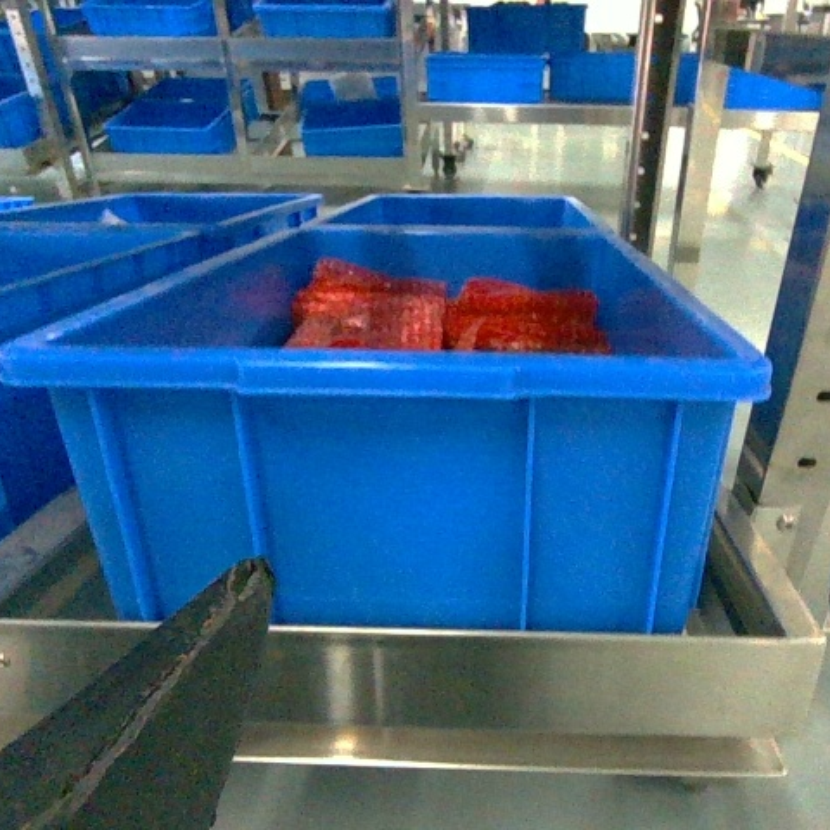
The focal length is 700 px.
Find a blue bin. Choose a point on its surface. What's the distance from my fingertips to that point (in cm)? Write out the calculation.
Where the fingertips would meet: at (550, 585), depth: about 10.1 cm
Blue bin: at (441, 488), depth: about 33.2 cm
Ahead = object depth - fingertip depth = 33.2 - 10.1 = 23.1 cm
Right of the fingertips: about -3.1 cm
Down from the fingertips: about 0.6 cm
Distance = sqrt(ahead^2 + right^2 + down^2) = sqrt(23.1^2 + (-3.1)^2 + 0.6^2) = 23.3 cm
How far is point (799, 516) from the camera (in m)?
0.47
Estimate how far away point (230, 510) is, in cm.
34.2
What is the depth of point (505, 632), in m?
0.36
